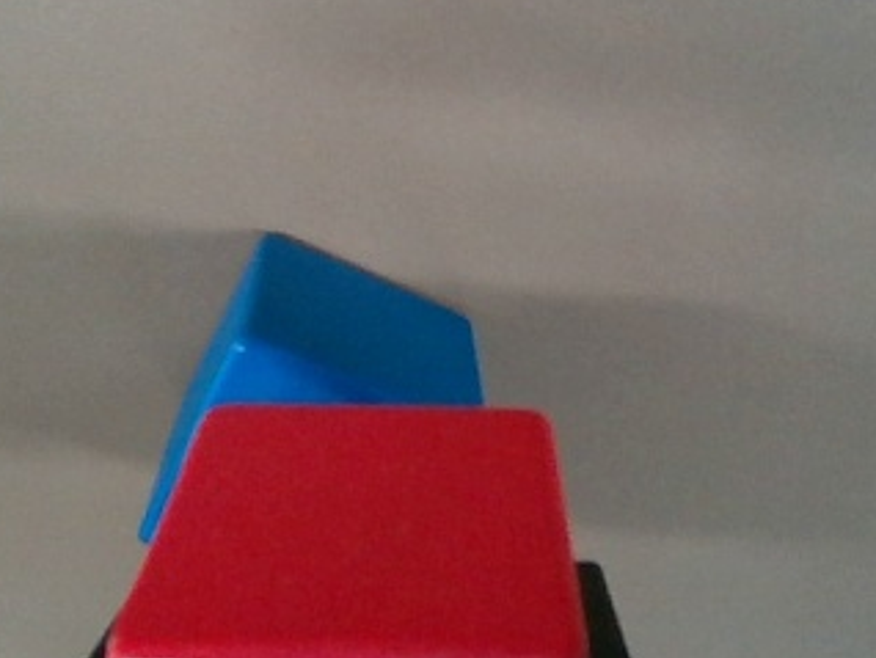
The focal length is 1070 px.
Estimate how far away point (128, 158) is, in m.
0.220
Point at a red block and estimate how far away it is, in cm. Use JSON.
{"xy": [351, 634], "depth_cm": 11.1}
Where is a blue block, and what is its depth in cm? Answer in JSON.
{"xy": [315, 331], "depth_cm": 19.9}
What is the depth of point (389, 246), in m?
0.230
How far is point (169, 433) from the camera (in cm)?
24.4
